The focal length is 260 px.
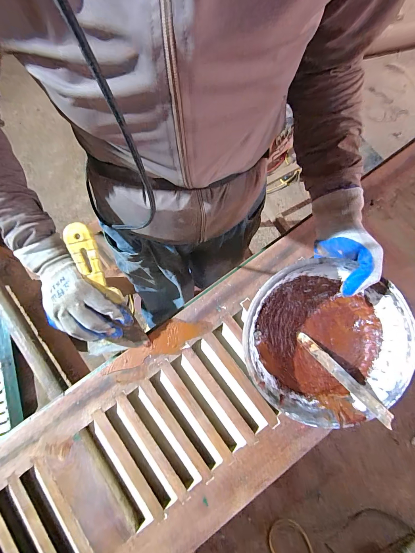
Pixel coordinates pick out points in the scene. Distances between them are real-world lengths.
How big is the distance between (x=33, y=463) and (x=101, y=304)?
256 millimetres

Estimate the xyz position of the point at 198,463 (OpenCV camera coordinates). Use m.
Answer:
(-0.014, 0.269, 0.374)

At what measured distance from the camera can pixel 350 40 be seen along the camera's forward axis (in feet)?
0.885

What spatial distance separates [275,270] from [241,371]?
0.172 metres

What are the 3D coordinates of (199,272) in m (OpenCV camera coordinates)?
(-0.023, -0.012, 0.757)

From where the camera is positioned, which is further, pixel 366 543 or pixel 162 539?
pixel 366 543

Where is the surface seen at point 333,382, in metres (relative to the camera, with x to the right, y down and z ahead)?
(0.178, 0.150, 0.373)

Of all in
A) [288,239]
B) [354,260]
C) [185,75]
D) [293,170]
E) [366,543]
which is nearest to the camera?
[185,75]

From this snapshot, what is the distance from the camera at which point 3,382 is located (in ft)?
3.636

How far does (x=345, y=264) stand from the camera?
33.9 cm

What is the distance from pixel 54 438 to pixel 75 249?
281mm

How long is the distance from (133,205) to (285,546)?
57.70 inches

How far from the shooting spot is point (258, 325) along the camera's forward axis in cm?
38.7

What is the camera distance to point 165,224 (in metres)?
0.387

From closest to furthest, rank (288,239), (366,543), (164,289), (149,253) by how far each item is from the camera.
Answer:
(288,239) → (149,253) → (164,289) → (366,543)

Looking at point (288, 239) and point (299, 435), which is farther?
point (288, 239)

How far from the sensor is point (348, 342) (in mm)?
389

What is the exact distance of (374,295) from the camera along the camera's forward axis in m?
0.359

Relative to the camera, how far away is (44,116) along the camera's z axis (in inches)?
56.16

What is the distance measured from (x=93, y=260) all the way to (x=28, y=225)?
9.5 centimetres

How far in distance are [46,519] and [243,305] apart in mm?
414

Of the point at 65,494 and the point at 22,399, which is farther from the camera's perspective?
the point at 22,399

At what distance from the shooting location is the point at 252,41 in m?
0.173
